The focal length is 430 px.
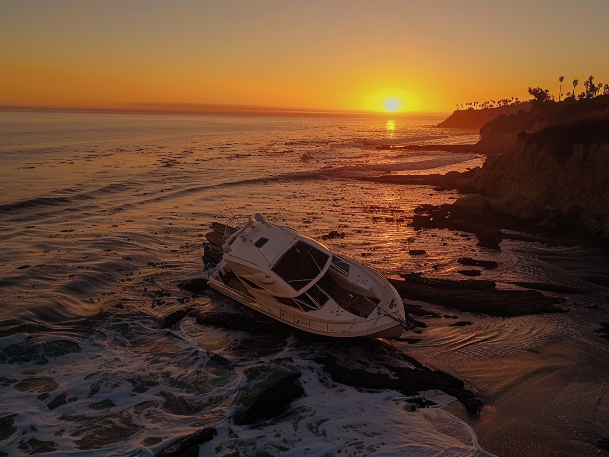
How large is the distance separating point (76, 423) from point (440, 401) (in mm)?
10106

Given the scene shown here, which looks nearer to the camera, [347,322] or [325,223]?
[347,322]

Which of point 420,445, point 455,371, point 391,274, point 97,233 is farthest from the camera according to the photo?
point 97,233

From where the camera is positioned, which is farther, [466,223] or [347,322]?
[466,223]

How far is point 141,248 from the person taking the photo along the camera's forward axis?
86.3ft

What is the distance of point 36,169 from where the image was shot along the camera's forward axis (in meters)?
51.5

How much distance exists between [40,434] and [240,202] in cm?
2907

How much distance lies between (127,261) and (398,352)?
1631 centimetres

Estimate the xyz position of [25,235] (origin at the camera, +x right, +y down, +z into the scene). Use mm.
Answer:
(-17742, 448, 28297)

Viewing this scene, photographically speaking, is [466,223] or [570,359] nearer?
[570,359]

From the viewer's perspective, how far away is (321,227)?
98.9ft

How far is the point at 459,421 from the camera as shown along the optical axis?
11.2 meters

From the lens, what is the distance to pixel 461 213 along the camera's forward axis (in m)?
32.1

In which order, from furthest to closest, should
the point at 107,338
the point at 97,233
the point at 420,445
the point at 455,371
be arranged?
the point at 97,233
the point at 107,338
the point at 455,371
the point at 420,445

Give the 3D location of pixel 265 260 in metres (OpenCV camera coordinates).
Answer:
(-1.47, 1.21, 16.48)

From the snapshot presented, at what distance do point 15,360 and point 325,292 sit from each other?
10.8 m

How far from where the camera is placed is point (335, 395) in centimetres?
1281

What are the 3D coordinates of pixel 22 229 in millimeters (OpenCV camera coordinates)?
(-18676, 94, 29443)

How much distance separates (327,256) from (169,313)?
284 inches

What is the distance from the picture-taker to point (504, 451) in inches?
397

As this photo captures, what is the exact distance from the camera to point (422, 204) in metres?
37.9

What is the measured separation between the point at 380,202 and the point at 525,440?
1185 inches

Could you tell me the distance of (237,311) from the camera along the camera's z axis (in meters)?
18.4
